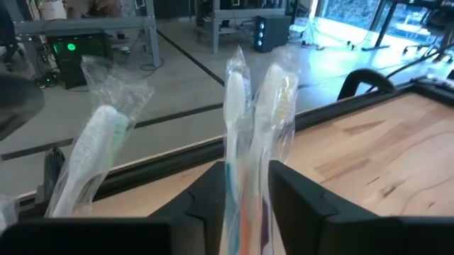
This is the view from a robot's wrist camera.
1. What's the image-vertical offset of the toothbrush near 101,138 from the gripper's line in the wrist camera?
2.3 cm up
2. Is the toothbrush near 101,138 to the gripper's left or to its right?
left
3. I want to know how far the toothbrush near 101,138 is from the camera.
about 8.7 cm
